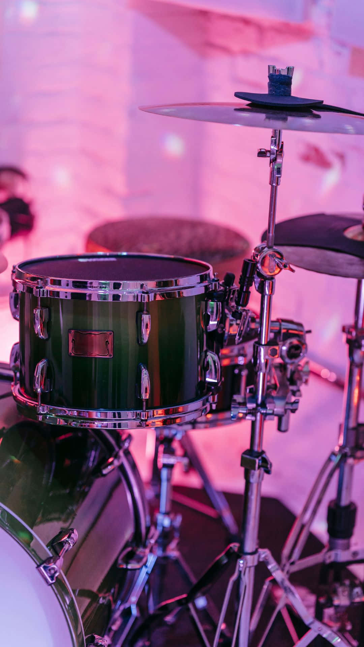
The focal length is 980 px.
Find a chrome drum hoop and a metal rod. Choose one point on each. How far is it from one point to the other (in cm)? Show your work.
Chrome drum hoop: pixel (115, 287), depth ≈ 157.1 cm
Metal rod: pixel (273, 193), depth ≈ 165.7 cm
Difference across the image ≈ 30.8 cm
Depth difference = 165.7 − 157.1 = 8.6 cm
Total distance = √(difference across the image² + depth difference²) = √(30.8² + 8.6²) = 32.0 cm
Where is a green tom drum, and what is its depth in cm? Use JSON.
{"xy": [115, 340], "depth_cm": 159.3}
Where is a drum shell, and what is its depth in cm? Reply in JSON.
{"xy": [127, 356], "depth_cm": 160.4}
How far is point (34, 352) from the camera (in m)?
1.646
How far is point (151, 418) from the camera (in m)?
1.627
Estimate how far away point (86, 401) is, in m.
1.616
